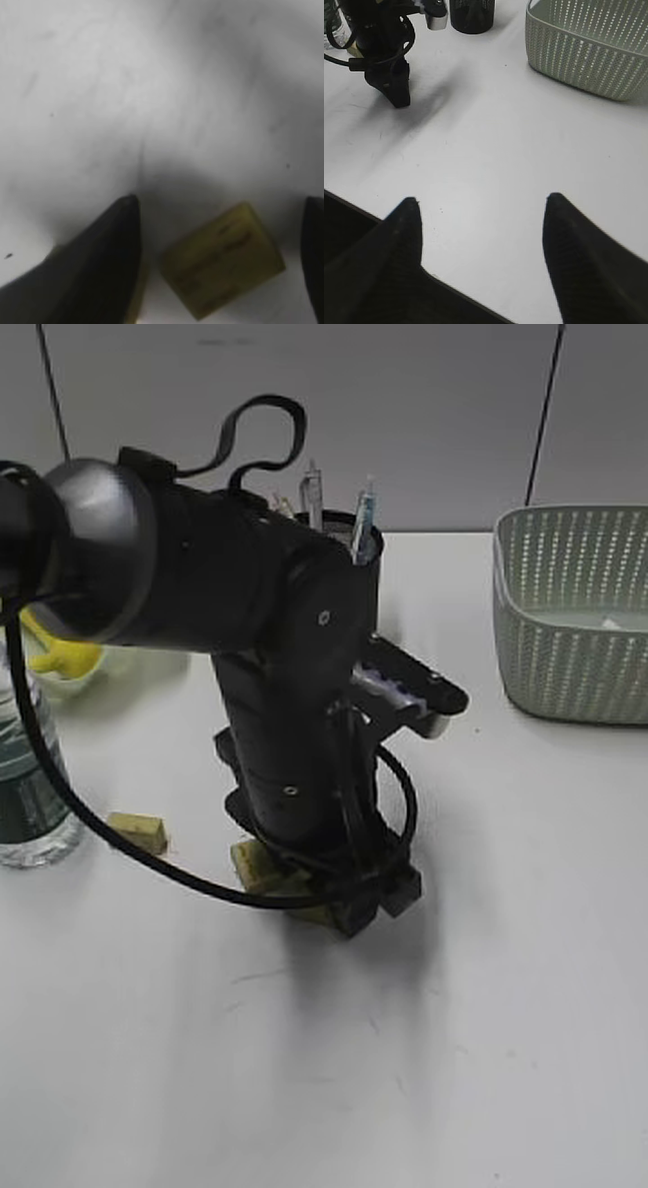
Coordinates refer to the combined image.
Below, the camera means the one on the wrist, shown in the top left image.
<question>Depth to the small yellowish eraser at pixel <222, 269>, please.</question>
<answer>I'd say 11.6 centimetres.</answer>
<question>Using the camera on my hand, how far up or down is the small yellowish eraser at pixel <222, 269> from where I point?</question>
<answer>0.7 centimetres down relative to the gripper axis.</answer>
